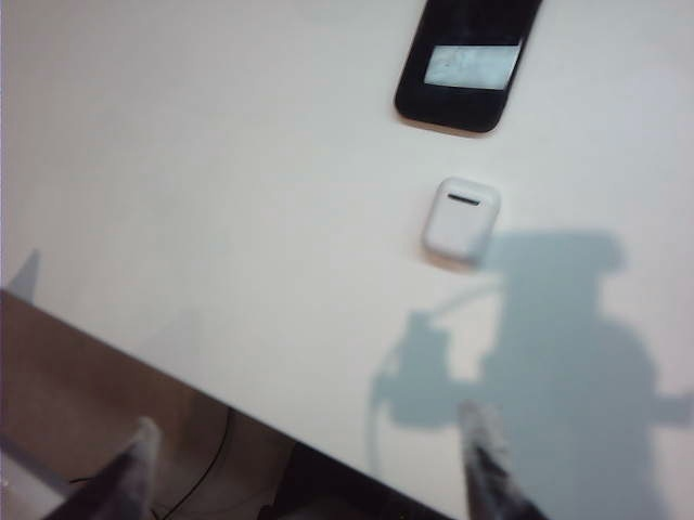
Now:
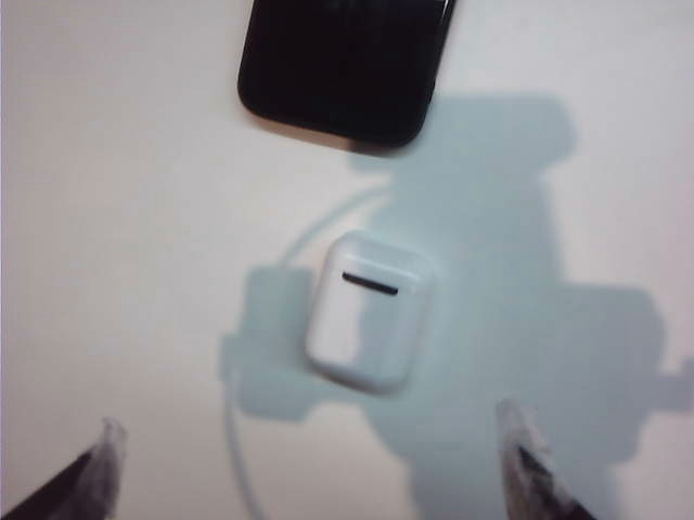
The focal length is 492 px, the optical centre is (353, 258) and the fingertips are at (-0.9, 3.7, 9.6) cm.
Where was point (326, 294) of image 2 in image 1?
[438, 205]
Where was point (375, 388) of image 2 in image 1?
[462, 260]
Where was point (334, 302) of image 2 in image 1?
[442, 209]
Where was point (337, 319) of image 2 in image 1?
[443, 218]
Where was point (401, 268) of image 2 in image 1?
[482, 193]
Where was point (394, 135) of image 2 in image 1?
[481, 128]
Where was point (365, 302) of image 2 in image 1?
[460, 208]
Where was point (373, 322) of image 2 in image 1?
[464, 219]
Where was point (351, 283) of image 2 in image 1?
[453, 199]
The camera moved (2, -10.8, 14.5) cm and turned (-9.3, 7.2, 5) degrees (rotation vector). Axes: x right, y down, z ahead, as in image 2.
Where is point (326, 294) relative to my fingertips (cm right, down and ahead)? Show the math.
Same point in image 1: (438, 205)
Lens distortion: small
With the camera's turn undone = (438, 205) rotated by (9.3, -7.2, -5) degrees = (368, 119)
Disparity in y = 119 - 294 = -175 px
Pixels from centre = 119 - 258 = -139 px
Depth = (focal length * move down - pixels from centre * move ahead) / disparity = (492 * (-10.8) - (-139) * 14.5) / (-175) = (-5313.6 - (-2015.5)) / (-175) = -3298.1 / (-175) = 18.8 cm
Right of the camera = (x - centre x) * depth / focal length = (326 - 353) * 18.8 / 492 = -1.0 cm
Down from the camera = (y - centre y) * depth / focal length = (294 - 258) * 18.8 / 492 = 1.4 cm
Offset = (right, down, depth) - fingertips = (-1.0, 1.4, 18.8) - (-0.9, 3.7, 9.6) = (-0.1, -2.3, 9.2) cm
Would closing now pinch that exact spot? no
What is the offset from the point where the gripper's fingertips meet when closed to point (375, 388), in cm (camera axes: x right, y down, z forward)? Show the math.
Same point in image 1: (462, 260)
Lens distortion: small
With the camera's turn undone = (462, 260) rotated by (9.3, -7.2, -5) degrees = (396, 173)
Disparity in y = 173 - 388 = -215 px
Pixels from centre = 173 - 258 = -85 px
Depth = (focal length * move down - pixels from centre * move ahead) / disparity = (492 * (-10.8) - (-85) * 14.5) / (-215) = (-5313.6 - (-1232.5)) / (-215) = -4081.1 / (-215) = 19.0 cm
Right of the camera = (x - centre x) * depth / focal length = (375 - 353) * 19.0 / 492 = 0.8 cm
Down from the camera = (y - centre y) * depth / focal length = (388 - 258) * 19.0 / 492 = 5.0 cm
Offset = (right, down, depth) - fingertips = (0.8, 5.0, 19.0) - (-0.9, 3.7, 9.6) = (1.7, 1.3, 9.4) cm
Would closing now pinch that exact spot? no
